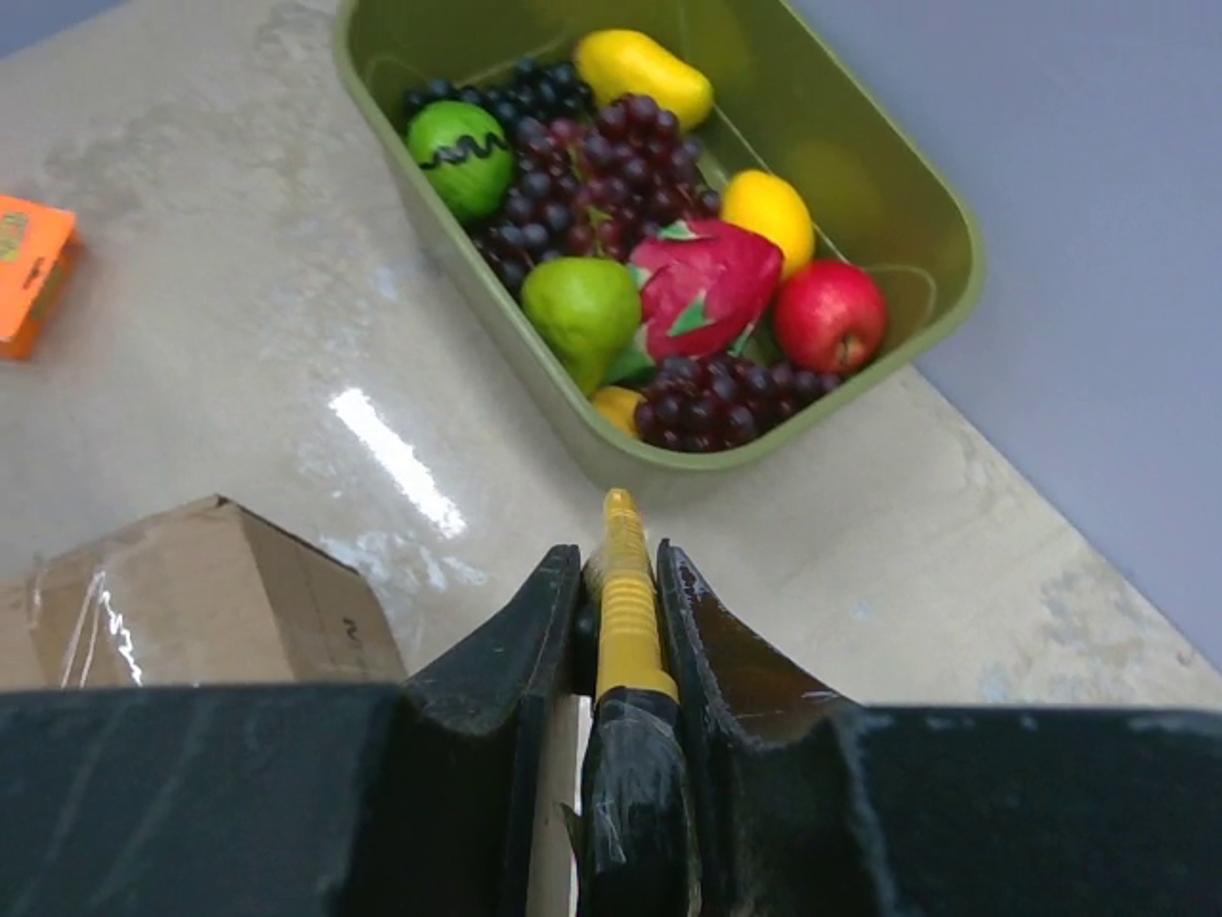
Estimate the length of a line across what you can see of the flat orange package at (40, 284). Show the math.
True size ≈ 8.9 cm
Edge pixels: (40, 203), (40, 333)
Size in the image = 333 - 203 = 130 px
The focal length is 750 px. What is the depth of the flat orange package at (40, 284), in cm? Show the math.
Depth = focal length * true size / size in the image = 750 * 8.9 / 130 = 51.3 cm
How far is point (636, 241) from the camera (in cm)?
54.3
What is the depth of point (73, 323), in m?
0.54
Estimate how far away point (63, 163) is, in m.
0.57
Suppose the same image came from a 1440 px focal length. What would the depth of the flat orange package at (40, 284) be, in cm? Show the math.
Depth = focal length * true size / size in the image = 1440 * 8.9 / 130 = 98.6 cm
